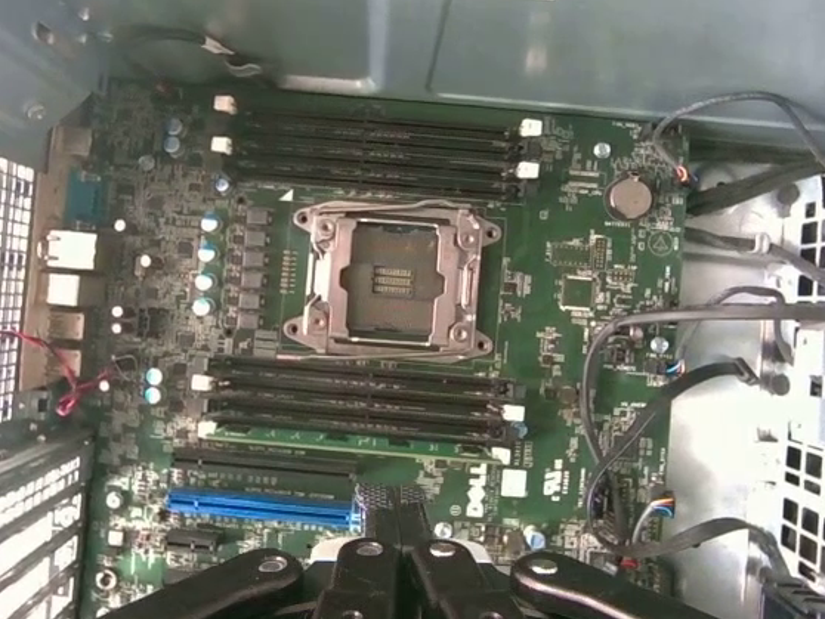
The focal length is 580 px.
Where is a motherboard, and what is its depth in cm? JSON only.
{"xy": [361, 288], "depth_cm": 28.9}
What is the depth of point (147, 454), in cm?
29.2
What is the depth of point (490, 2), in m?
0.198
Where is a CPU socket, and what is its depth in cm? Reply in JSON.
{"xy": [391, 268], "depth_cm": 28.9}
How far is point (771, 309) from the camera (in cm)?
22.5
